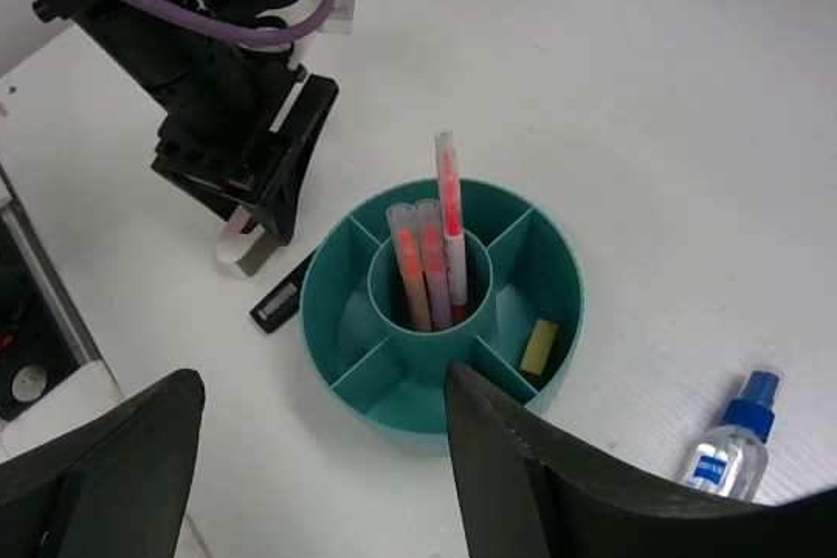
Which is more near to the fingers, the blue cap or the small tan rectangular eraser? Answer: small tan rectangular eraser
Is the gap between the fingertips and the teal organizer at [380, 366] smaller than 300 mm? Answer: Yes.
